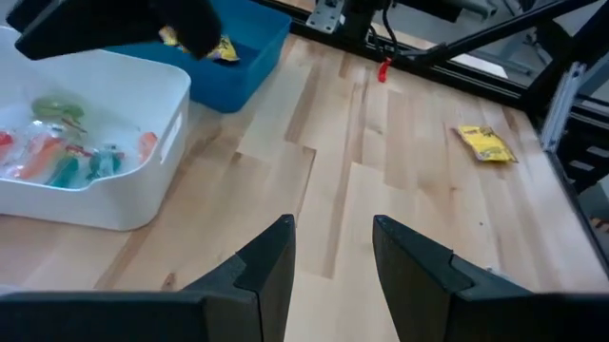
Does the yellow candy packet located at (491, 150) appear on the left or right relative to the tool tip? Answer in JSON.
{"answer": "right"}
How far away from the viewer does the yellow candy packet located at (491, 150) sit? I need it in inches. Answer in JSON.
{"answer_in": 17.7}
